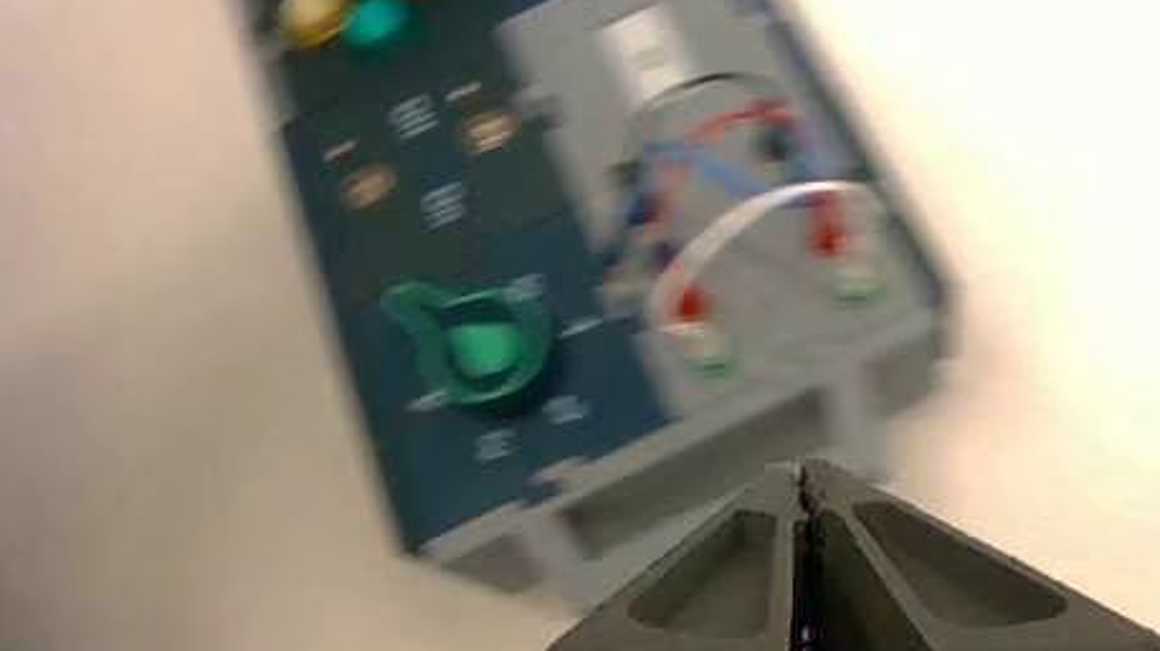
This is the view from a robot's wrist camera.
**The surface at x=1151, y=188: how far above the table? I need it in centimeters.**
around 0.0 cm

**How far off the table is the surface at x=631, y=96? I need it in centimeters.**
around 8.5 cm

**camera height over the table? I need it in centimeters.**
around 44.5 cm

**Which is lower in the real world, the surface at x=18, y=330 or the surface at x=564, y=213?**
the surface at x=18, y=330

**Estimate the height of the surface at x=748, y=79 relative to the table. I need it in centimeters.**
around 8.5 cm

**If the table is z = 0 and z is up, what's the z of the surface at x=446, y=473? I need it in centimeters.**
around 8.6 cm

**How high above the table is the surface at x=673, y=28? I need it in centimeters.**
around 8.5 cm

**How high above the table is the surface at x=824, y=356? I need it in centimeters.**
around 8.5 cm

